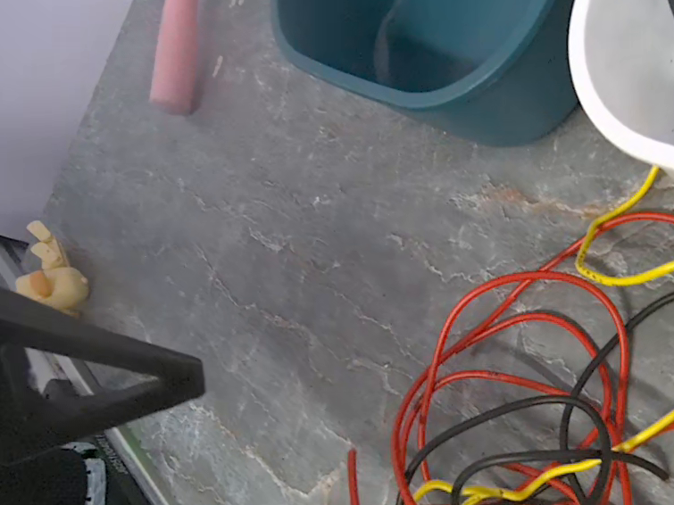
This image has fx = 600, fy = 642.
Guess how far point (369, 239) is from the lens. A rough figure will do. Tell me briefly. Approximately 34 centimetres.
Work out how far point (255, 347) is from the camera's viewpoint. A rough figure will do. Tell me briefly. Estimated at 38 centimetres.
what depth is point (386, 34) at
A rough figure will do. Tell me briefly. Approximately 35 centimetres.
nearer the camera? point (214, 341) or point (645, 89)
Tell me briefly. Point (645, 89), it seems.
Point (307, 286) or point (541, 177), which one's closer? Tell me briefly. Looks like point (541, 177).
How far is point (214, 341) away from point (541, 177)? A rough figure will do. Tell me briefly. About 24 centimetres, straight-line.
